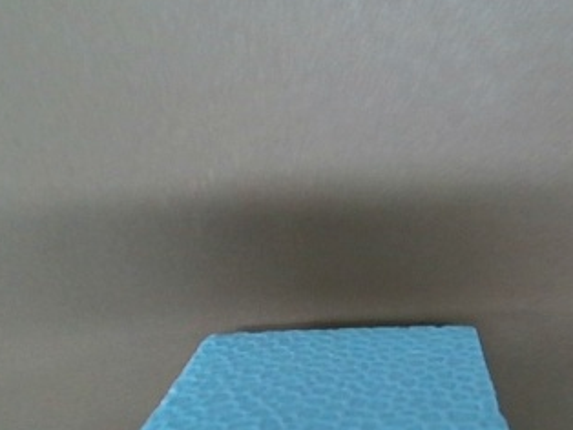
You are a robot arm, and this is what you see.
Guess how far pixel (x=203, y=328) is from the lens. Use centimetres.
18cm

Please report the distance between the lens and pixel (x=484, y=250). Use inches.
6in

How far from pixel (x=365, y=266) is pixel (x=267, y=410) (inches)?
2in

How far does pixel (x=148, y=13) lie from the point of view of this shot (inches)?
6in

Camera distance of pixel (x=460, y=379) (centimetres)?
13cm

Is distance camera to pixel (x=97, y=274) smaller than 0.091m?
Nope

